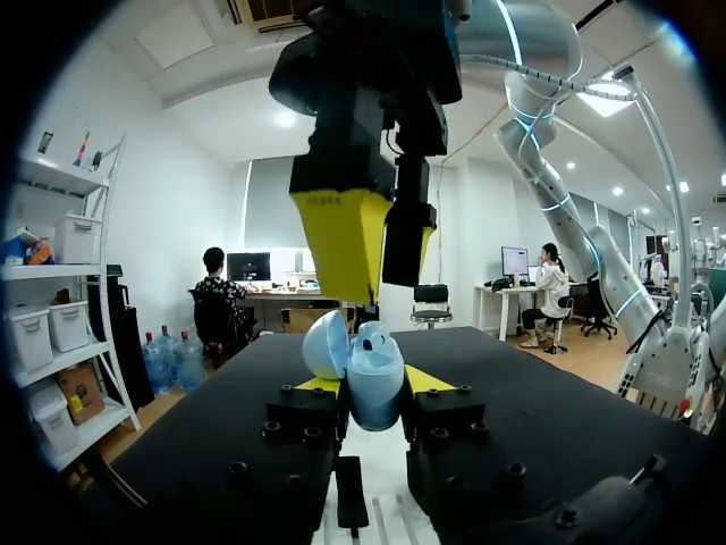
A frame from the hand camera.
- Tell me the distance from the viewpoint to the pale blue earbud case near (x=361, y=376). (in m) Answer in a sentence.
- That's 0.09m.
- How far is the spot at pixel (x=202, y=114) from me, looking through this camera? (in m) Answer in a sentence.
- I'd say 1.42m.
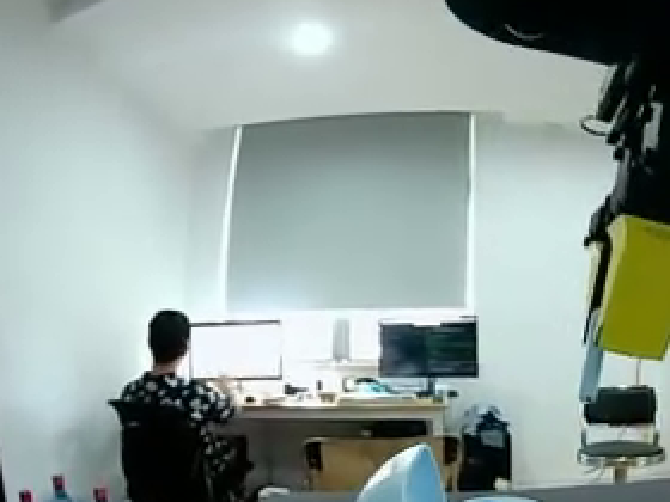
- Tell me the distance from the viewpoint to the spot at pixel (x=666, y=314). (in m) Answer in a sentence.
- That's 0.11m.
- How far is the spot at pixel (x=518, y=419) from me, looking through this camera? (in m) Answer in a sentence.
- I'd say 2.49m.
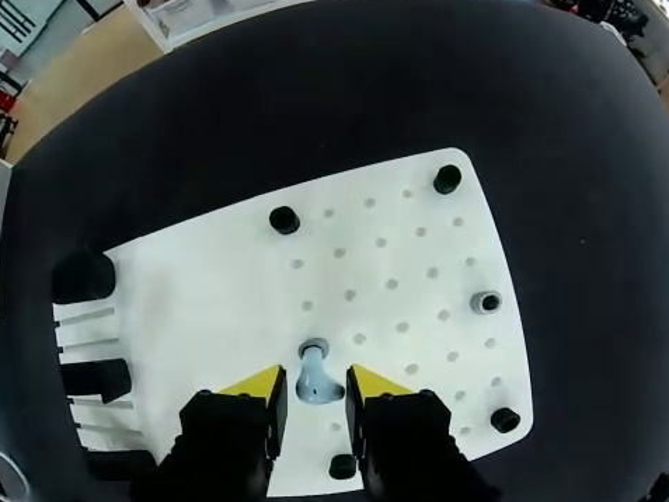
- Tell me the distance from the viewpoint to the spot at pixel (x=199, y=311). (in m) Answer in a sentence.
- That's 0.14m.
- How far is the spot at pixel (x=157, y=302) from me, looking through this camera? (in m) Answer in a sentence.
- I'd say 0.14m.
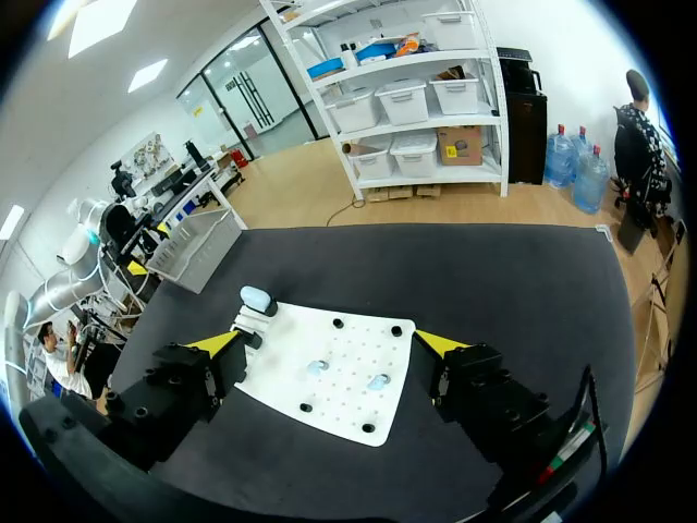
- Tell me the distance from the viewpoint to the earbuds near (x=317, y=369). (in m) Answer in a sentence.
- That's 0.26m.
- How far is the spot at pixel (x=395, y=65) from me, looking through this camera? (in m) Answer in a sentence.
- I'd say 0.93m.
